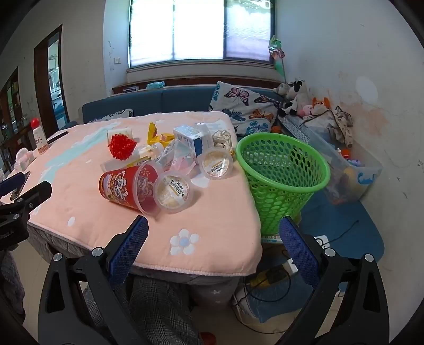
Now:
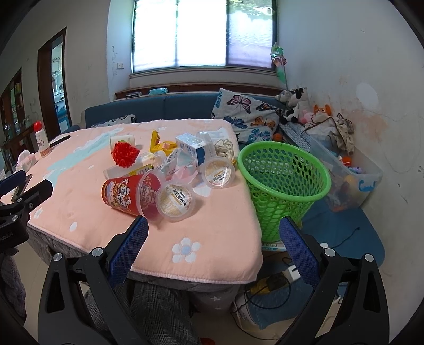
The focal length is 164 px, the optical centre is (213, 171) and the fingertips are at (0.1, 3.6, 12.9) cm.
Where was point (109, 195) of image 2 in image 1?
[106, 188]
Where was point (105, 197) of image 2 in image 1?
[103, 190]
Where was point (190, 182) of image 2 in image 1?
[188, 173]
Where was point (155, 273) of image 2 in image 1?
[153, 266]
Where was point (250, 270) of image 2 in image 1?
[250, 262]
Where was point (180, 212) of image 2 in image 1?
[177, 203]
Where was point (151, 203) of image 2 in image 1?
[148, 195]
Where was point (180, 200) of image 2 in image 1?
[177, 191]
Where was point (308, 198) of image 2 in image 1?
[308, 189]
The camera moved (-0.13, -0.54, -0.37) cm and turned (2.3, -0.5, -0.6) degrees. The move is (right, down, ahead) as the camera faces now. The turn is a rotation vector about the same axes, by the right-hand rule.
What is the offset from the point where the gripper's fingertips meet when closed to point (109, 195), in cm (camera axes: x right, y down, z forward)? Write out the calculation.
Same point in image 1: (106, 188)
Lens distortion: too large to triangulate
Depth ≈ 24.3 cm
Right of the camera ≈ -18.3 cm
Down from the camera ≈ 4.4 cm
Offset = (right, down, depth) − fingertips = (-18.3, 4.4, 24.3) − (0.1, 3.6, 12.9) = (-18.4, 0.8, 11.4) cm
Between the fingers? no
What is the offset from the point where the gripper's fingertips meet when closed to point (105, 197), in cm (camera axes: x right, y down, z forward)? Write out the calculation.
Same point in image 1: (103, 190)
Lens distortion: too large to triangulate
Depth ≈ 24.8 cm
Right of the camera ≈ -19.7 cm
Down from the camera ≈ 4.8 cm
Offset = (right, down, depth) − fingertips = (-19.7, 4.8, 24.8) − (0.1, 3.6, 12.9) = (-19.8, 1.2, 11.9) cm
Between the fingers? no
